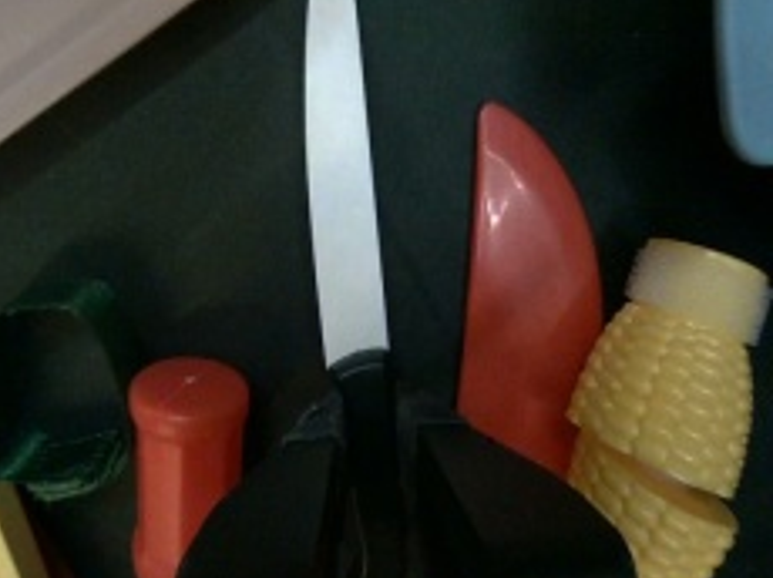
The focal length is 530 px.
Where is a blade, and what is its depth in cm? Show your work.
Location: (347, 253)
Edges: (306, 144), (367, 139)
Span in the image = √((367 − 306)² + (144 − 139)²) = 61 px
Real span ≈ 1.4 cm
Distance = focal length × real span / span in the image = 530 × 1.4 / 61 = 12.2 cm
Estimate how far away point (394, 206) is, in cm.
13.1
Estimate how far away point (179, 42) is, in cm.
12.4
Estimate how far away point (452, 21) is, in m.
0.12
